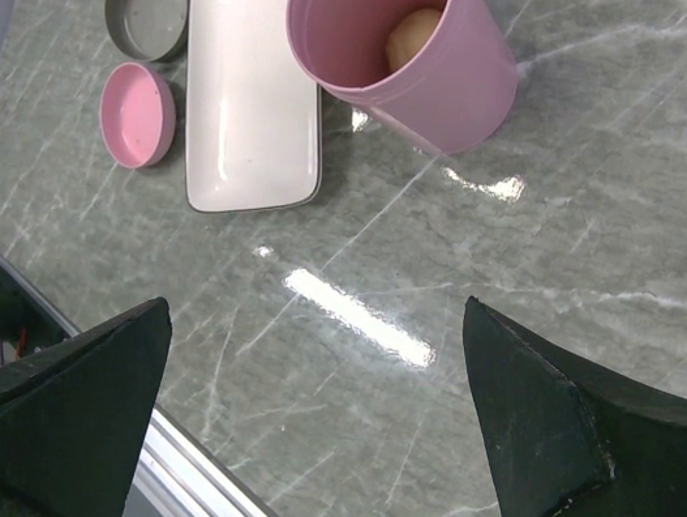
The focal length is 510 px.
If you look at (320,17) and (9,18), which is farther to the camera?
(9,18)

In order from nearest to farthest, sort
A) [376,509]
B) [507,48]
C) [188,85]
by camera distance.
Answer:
[507,48]
[376,509]
[188,85]

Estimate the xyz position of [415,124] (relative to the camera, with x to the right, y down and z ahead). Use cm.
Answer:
(4.6, -8.7, 33.2)

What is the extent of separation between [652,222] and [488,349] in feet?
0.915

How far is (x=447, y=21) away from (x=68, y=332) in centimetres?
58.3

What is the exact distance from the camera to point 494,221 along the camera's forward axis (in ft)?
1.282

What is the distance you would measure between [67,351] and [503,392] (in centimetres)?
9.2

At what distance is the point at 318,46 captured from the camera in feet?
1.068

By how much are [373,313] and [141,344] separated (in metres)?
0.319

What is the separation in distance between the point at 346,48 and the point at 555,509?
1.079ft

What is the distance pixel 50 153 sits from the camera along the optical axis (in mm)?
668

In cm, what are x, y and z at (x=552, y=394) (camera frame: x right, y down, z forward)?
(3.6, 2.3, 8.9)

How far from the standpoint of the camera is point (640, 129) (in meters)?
0.347

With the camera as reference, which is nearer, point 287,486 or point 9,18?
point 287,486

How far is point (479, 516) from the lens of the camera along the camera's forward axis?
38.8 cm

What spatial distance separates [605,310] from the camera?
0.353 metres

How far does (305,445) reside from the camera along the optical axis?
0.462 meters

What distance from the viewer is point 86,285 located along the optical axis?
0.620 m

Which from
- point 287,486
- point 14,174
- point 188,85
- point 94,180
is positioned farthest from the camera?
point 14,174

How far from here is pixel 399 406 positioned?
421 millimetres

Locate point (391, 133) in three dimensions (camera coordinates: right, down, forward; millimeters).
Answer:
(41, -106, 434)

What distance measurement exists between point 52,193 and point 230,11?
351 millimetres

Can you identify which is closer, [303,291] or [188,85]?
[303,291]
